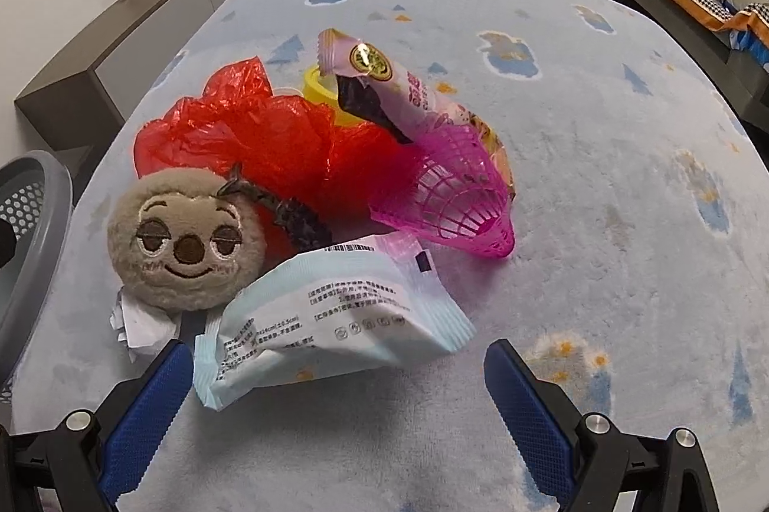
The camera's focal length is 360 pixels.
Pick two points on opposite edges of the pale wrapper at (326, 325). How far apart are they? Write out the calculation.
Real span ≈ 4.5 cm
Opposite edges: (309, 252), (338, 375)
Apparent span = sqrt((338 - 309)^2 + (375 - 252)^2) = 126 px
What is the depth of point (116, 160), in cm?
25.1
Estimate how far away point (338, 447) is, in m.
0.139
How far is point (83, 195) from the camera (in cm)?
23.7
